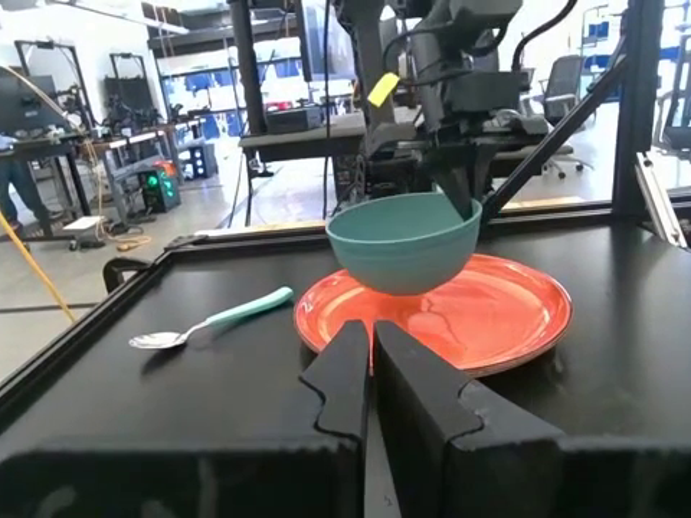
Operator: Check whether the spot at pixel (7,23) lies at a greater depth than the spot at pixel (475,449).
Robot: Yes.
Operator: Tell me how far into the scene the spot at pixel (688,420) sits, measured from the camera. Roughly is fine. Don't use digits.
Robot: Thirty-three centimetres.
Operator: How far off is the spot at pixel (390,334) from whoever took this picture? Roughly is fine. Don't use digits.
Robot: Ten centimetres.
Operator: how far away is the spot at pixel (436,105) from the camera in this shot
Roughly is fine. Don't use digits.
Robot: Forty-six centimetres.
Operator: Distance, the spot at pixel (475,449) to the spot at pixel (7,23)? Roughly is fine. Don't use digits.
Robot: Six hundred twenty-one centimetres.
